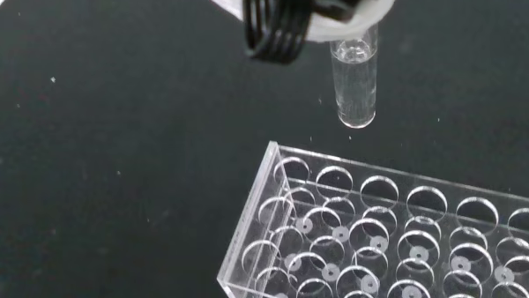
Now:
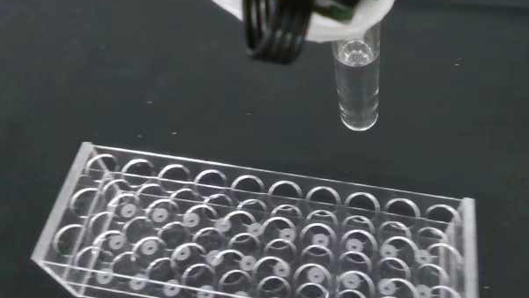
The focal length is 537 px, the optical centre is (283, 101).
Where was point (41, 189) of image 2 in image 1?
[205, 192]
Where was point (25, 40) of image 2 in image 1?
[184, 29]
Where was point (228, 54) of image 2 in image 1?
[408, 49]
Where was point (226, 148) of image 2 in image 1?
[413, 160]
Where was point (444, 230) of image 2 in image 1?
out of view
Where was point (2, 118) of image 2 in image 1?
[162, 110]
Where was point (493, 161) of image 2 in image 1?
out of view
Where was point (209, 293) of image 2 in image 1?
out of view
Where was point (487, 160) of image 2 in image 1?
out of view
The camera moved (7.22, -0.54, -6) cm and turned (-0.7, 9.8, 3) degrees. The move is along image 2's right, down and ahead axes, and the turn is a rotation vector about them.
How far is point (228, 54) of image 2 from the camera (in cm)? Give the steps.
In image 1: (408, 49)
Lens distortion: small
Without the rotation = (408, 49) rotated by (0.7, -9.8, -3) degrees = (311, 40)
Parallax in x = 311 − 228 = 83 px
Pixels from centre = 311 − 283 = 28 px
Depth = (focal length × move right − pixels from centre × move ahead) / parallax = (537 × 7.22 − 28 × (-6)) / 83 = (3877.14 − (-168)) / 83 = 4045.14 / 83 = 48.7 cm
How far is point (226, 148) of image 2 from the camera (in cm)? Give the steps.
In image 1: (413, 160)
Lens distortion: small
Without the rotation = (413, 160) rotated by (0.7, -9.8, -3) degrees = (321, 148)
Parallax in x = 321 − 226 = 95 px
Pixels from centre = 321 − 283 = 38 px
Depth = (focal length × move right − pixels from centre × move ahead) / parallax = (537 × 7.22 − 38 × (-6)) / 95 = (3877.14 − (-228)) / 95 = 4105.14 / 95 = 43.2 cm
